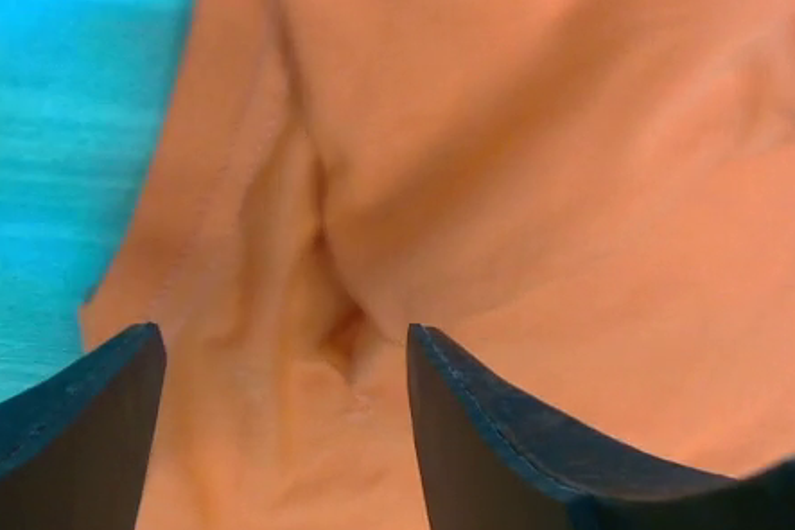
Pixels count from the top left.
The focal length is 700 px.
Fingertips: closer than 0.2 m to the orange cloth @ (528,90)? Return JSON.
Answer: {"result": true}
